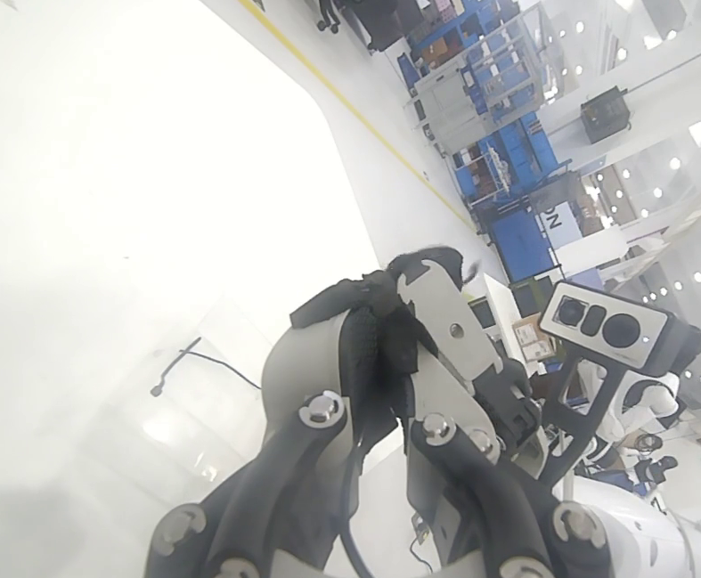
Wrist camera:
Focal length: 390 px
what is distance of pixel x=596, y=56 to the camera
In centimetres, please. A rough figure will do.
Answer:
517 centimetres
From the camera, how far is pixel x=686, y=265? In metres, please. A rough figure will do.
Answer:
5.42 metres
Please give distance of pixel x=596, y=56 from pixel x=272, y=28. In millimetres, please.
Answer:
4768 millimetres
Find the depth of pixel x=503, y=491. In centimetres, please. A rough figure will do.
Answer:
7 centimetres
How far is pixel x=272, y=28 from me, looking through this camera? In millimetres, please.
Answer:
2521 millimetres
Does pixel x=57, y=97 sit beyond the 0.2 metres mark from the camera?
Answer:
Yes
